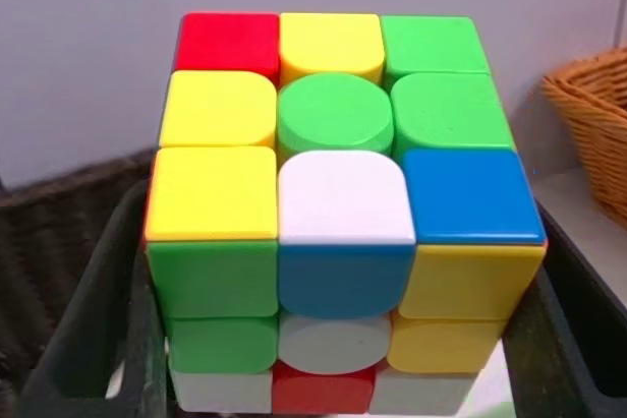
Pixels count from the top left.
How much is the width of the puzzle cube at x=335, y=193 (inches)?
2.2
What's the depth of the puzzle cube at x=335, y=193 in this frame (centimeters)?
9.4
